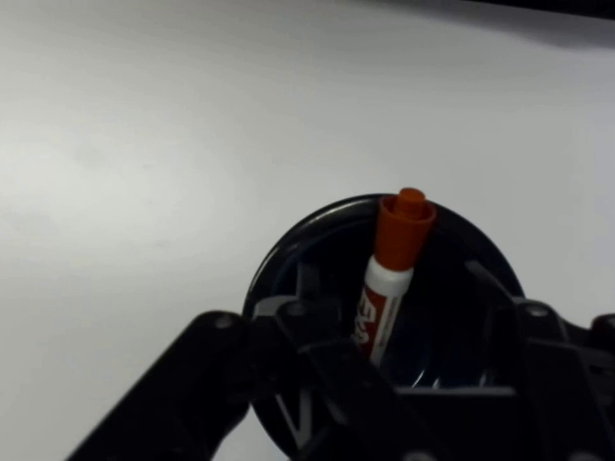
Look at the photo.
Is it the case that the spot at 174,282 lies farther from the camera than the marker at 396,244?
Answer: Yes
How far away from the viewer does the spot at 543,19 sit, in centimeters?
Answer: 30.1 centimeters
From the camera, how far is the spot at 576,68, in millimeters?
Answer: 295 millimeters
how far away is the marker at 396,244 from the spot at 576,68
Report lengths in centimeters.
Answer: 21.8 centimeters
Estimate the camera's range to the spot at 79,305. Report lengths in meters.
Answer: 0.250 meters
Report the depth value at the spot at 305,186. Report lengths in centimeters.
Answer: 27.0 centimeters
